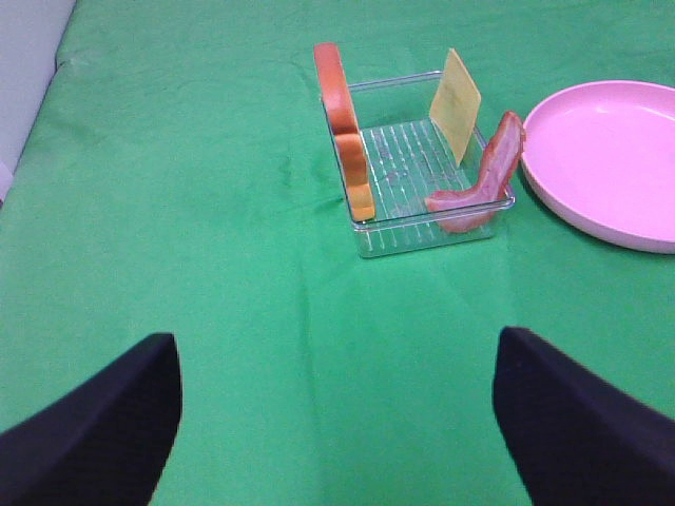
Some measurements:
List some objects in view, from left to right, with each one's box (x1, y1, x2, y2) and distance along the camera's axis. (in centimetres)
1. wire dish rack: [349, 71, 515, 258], 52.6 cm
2. pink plate: [522, 81, 675, 253], 50.2 cm

